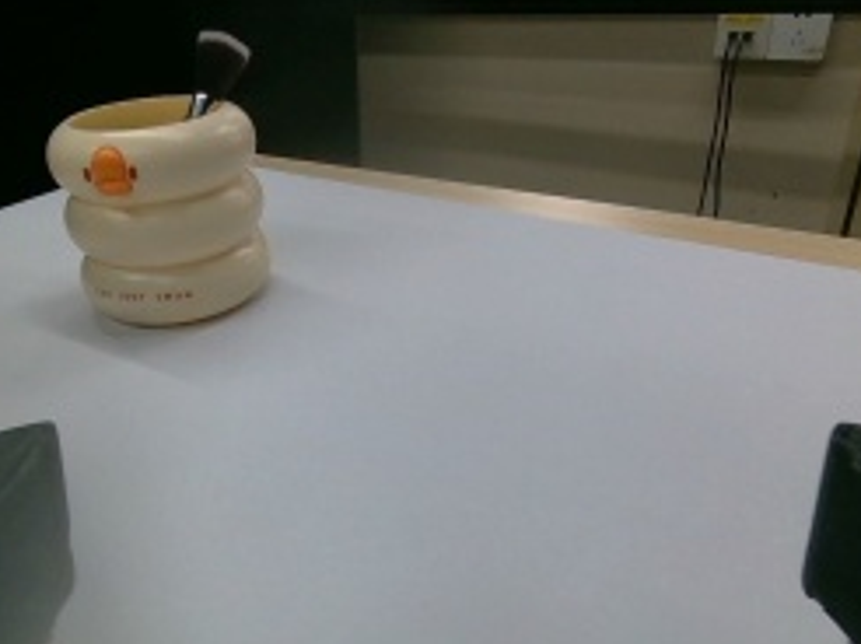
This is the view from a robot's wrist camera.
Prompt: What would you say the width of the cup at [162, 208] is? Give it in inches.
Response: 3.8 inches

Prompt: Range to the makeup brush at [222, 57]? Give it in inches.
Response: 15.3 inches

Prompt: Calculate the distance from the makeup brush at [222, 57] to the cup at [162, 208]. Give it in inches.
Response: 3.7 inches

